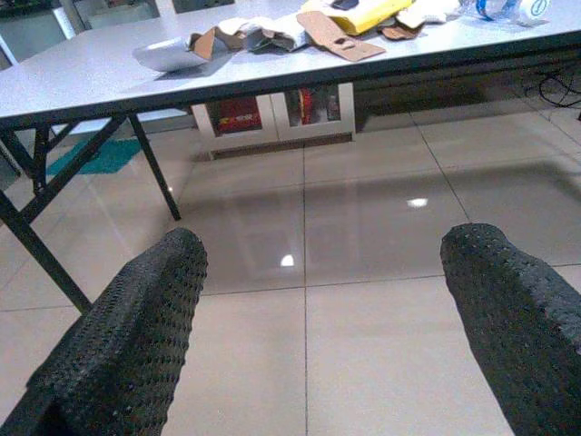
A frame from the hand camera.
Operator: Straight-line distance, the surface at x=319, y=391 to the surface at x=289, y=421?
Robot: 95 mm
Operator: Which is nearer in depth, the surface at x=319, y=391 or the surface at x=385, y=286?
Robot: the surface at x=319, y=391
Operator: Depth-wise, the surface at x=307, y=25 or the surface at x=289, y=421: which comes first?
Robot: the surface at x=307, y=25
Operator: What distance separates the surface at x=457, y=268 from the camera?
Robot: 94 mm
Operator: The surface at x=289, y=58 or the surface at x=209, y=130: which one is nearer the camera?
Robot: the surface at x=289, y=58
